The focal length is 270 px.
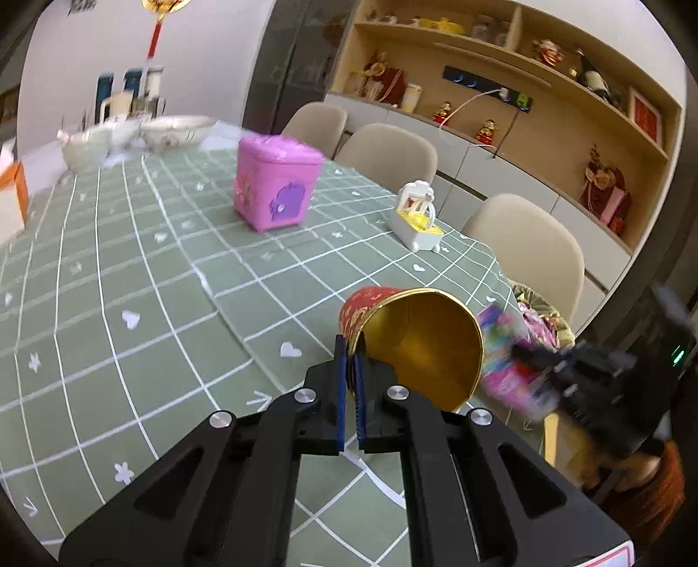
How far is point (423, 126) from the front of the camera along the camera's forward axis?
3.231 ft

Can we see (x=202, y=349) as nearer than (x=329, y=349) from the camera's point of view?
Yes

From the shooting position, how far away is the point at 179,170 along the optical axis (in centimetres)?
35.7

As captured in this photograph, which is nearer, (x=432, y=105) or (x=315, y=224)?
(x=315, y=224)

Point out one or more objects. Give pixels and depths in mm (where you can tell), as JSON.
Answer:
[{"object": "red paper cup", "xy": [415, 340], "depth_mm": 160}, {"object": "orange-white box", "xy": [13, 201]}, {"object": "pink toy bin", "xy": [275, 183], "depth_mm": 243}, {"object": "wrapper", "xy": [506, 349], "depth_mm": 192}, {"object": "white-and-yellow toy", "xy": [417, 218], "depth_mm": 367}]

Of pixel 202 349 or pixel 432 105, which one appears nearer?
pixel 202 349

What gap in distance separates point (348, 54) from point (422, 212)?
52.77 inches

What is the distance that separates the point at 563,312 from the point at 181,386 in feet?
2.44

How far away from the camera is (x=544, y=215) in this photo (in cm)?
49.4

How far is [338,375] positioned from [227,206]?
0.28 m

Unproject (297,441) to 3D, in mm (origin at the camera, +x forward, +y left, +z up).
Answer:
(64, 14, -45)

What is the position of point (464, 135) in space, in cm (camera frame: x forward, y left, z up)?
(90.3, -48.1, 57.9)

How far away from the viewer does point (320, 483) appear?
0.366ft

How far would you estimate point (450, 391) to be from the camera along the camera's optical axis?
12.5 cm

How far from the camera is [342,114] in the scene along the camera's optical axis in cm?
111.3

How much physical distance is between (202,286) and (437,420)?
0.20 metres

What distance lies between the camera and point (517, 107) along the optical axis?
0.89 m

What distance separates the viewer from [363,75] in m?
1.19
